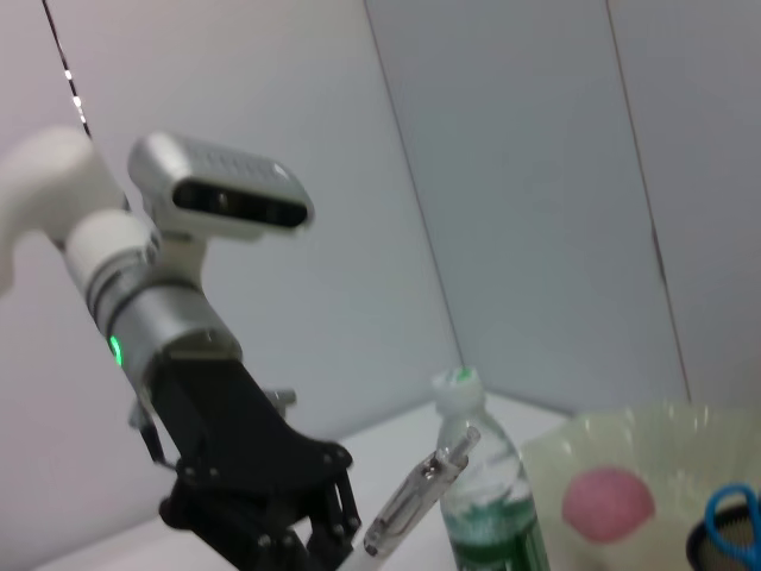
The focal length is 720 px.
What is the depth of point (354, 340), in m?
0.96
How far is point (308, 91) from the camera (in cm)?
90.7
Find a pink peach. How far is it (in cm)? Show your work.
Location: (607, 501)
Endpoints: (578, 531), (634, 475)
Apparent size = sqrt((634 - 578)^2 + (531 - 475)^2) = 79 px
Actual size: about 6.1 cm
Distance from the camera = focal length * actual size / apparent size = 720 * 6.1 / 79 = 55.6 cm
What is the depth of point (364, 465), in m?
0.84
